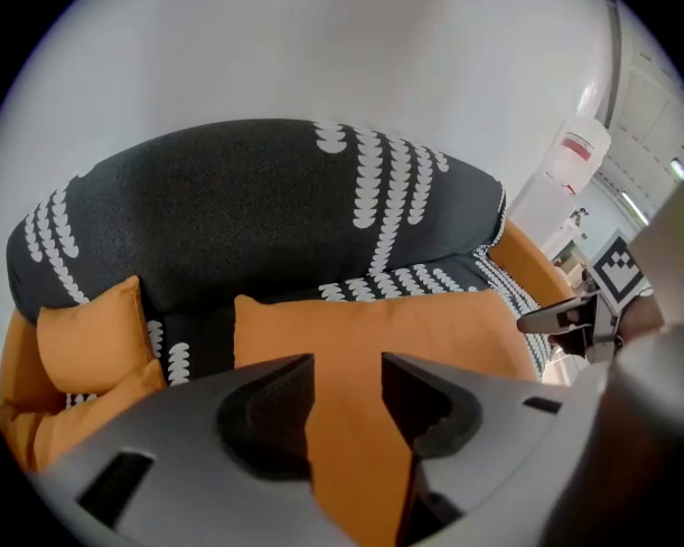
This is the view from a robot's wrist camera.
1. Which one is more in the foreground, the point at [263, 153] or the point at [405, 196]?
the point at [263, 153]
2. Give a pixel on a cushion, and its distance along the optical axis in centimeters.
[359, 323], 20.5 centimeters
